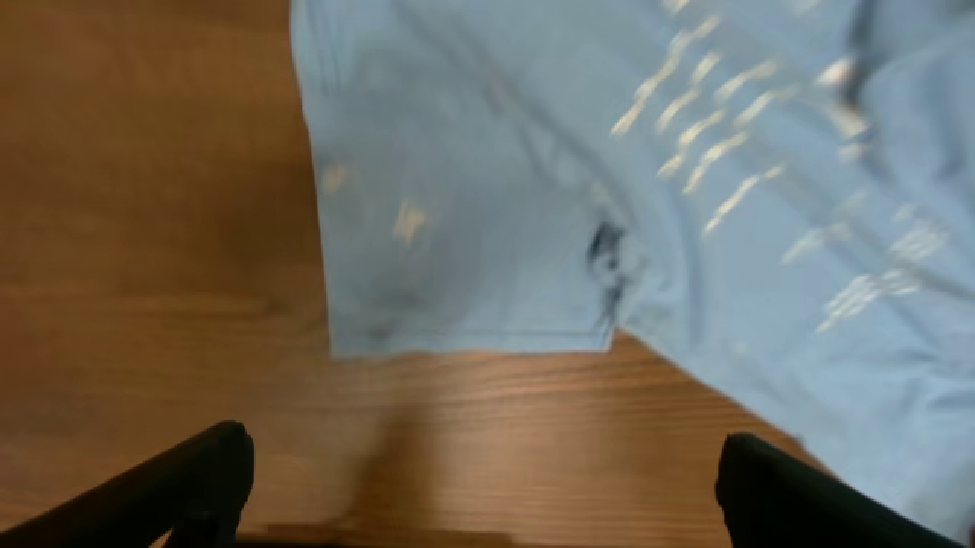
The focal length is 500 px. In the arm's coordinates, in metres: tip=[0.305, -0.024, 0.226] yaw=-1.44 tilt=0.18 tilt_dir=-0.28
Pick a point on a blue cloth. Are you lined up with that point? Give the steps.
Blue cloth: pixel (668, 169)
Where the gripper would land: (460, 224)
Error right in the picture ≈ 0.133 m
Error up in the picture ≈ 0.035 m
Picture right, in the arm's axes = (cos(yaw), sin(yaw)) = (cos(-1.44), sin(-1.44)) = (0.130, -0.991)
Picture up, in the arm's axes = (-sin(yaw), cos(yaw)) = (0.991, 0.130)
Move = error right × picture right + error up × picture up = 0.133 × (0.130, -0.991) + 0.035 × (0.991, 0.130) = (0.052, -0.127) m
Target = tip + move = (0.305, -0.024) + (0.052, -0.127) = (0.357, -0.151) m
Length of the move = √(0.052² + (-0.127)²) = 0.137 m
Lined up (within 0.02 m)? 0.137 ≥ 0.02, so no
